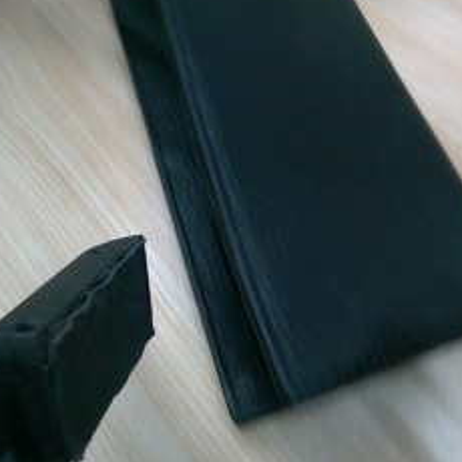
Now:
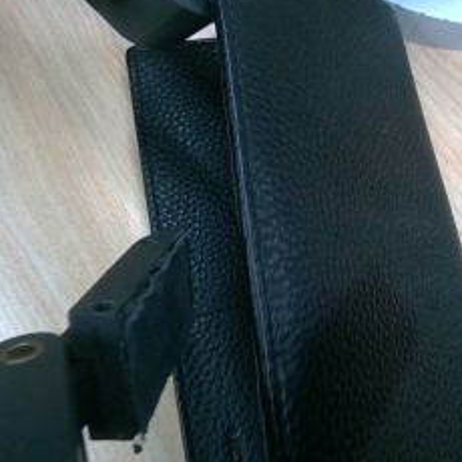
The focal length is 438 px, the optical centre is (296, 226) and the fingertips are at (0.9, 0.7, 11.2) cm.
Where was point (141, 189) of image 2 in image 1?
[133, 88]
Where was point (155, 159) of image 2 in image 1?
[139, 55]
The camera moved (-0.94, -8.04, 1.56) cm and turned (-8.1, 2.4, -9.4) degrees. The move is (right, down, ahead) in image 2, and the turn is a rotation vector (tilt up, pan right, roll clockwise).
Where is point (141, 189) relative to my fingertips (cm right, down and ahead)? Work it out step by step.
In image 1: (133, 88)
Lens distortion: small
Without the rotation = (133, 88) rotated by (8.1, -2.4, 9.4) degrees = (133, -16)
Shift in y = -16 − 189 = -205 px
Pixels from centre = -16 − 226 = -242 px
Depth = (focal length × move down − pixels from centre × move ahead) / shift = (438 × (-8.04) − (-242) × 1.56) / (-205) = (-3521.52 − (-377.52)) / (-205) = -3144 / (-205) = 15.3 cm
Right of the camera = (x − centre x) × depth / focal length = (141 − 296) × 15.3 / 438 = -5.4 cm
Down from the camera = (y − centre y) × depth / focal length = (189 − 226) × 15.3 / 438 = -1.3 cm
Offset = (right, down, depth) − fingertips = (-5.4, -1.3, 15.3) − (0.9, 0.7, 11.2) = (-6.3, -2.0, 4.1) cm
Is that point where the fingertips would close? no
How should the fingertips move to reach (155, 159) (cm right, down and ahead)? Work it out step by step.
In image 1: (139, 55)
Lens distortion: small
Without the rotation = (139, 55) rotated by (8.1, -2.4, 9.4) degrees = (144, -52)
Shift in y = -52 − 159 = -211 px
Pixels from centre = -52 − 226 = -278 px
Depth = (focal length × move down − pixels from centre × move ahead) / shift = (438 × (-8.04) − (-278) × 1.56) / (-211) = (-3521.52 − (-433.68)) / (-211) = -3087.84 / (-211) = 14.6 cm
Right of the camera = (x − centre x) × depth / focal length = (155 − 296) × 14.6 / 438 = -4.7 cm
Down from the camera = (y − centre y) × depth / focal length = (159 − 226) × 14.6 / 438 = -2.2 cm
Offset = (right, down, depth) − fingertips = (-4.7, -2.2, 14.6) − (0.9, 0.7, 11.2) = (-5.6, -2.9, 3.4) cm
Is that point where the fingertips would close? no
